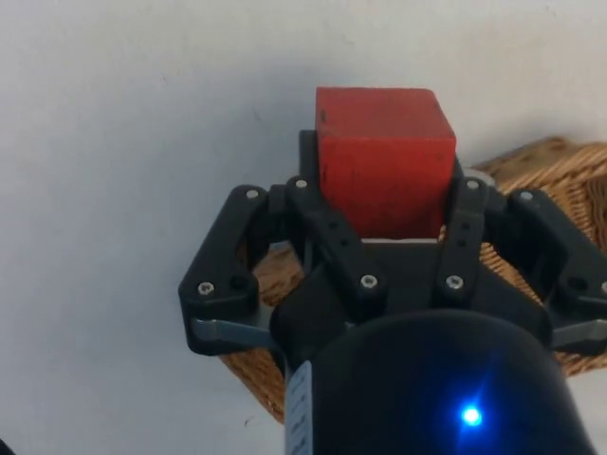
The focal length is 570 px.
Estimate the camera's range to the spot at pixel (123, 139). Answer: about 36.5 centimeters
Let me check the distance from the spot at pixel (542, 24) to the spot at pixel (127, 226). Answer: about 29.3 centimeters
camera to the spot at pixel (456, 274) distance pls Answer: about 13.9 centimeters
